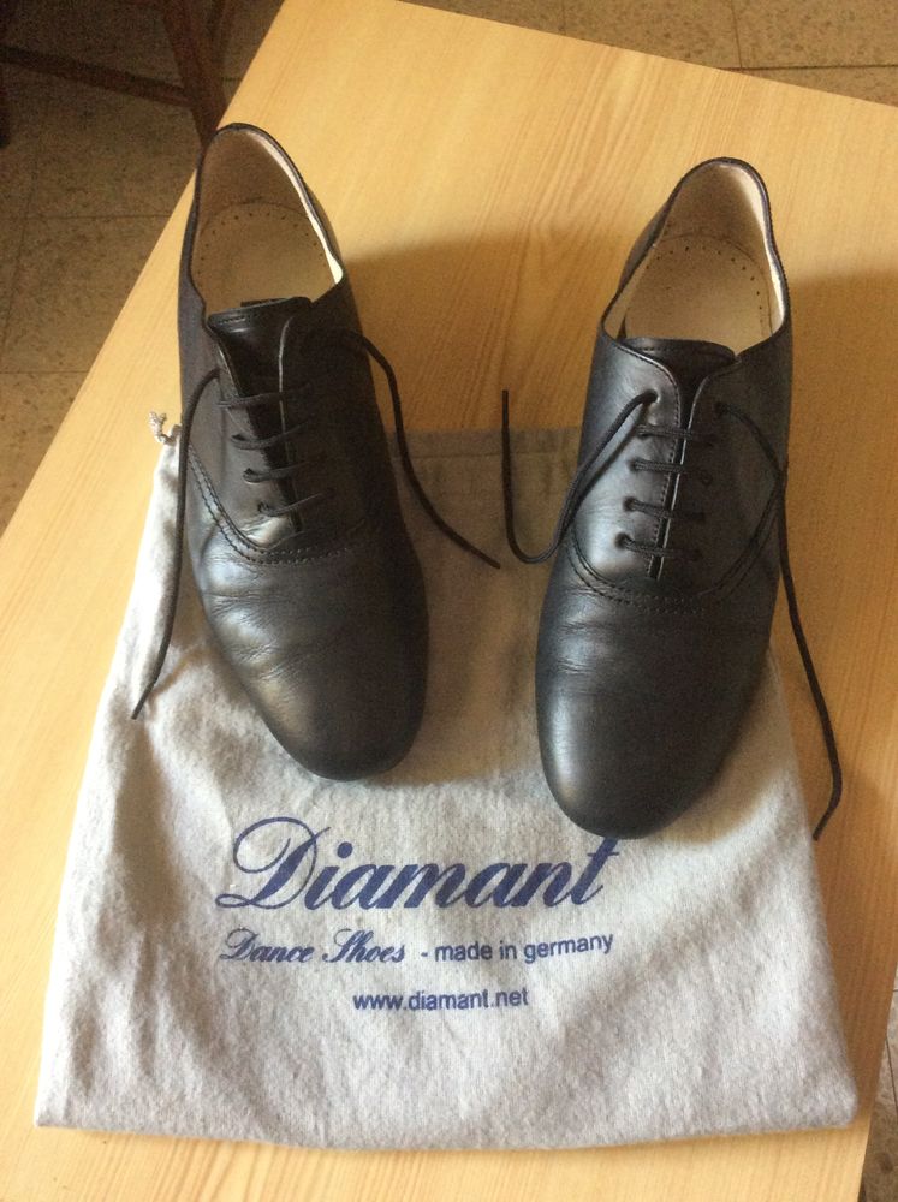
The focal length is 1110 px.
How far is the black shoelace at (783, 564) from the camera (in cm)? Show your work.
Endpoints: (501, 420), (837, 742)
Actual size ≈ 18.7 cm
Size in pixels = √((837 - 501)² + (742 - 420)²) = 465 px
Depth = focal length · actual size / size in pixels = 1110 · 18.7 / 465 = 44.6 cm
